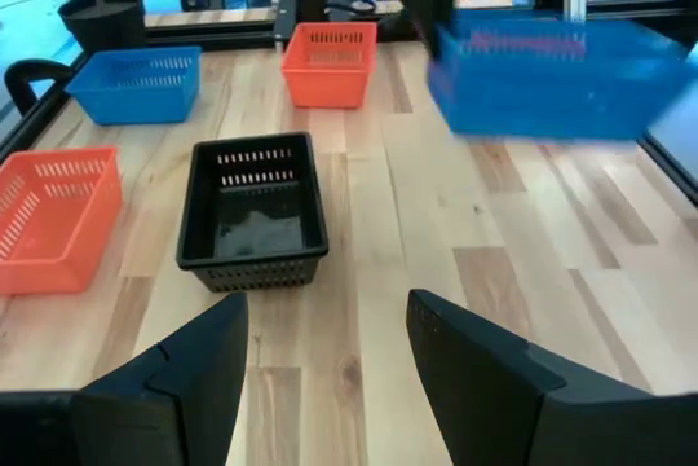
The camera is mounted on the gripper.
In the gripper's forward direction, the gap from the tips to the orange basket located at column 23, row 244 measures 282 millimetres.
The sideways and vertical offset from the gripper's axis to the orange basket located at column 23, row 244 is 270 millimetres to the left and 89 millimetres down.
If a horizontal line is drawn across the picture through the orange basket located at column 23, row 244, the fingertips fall below it.
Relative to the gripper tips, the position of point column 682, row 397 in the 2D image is lower.
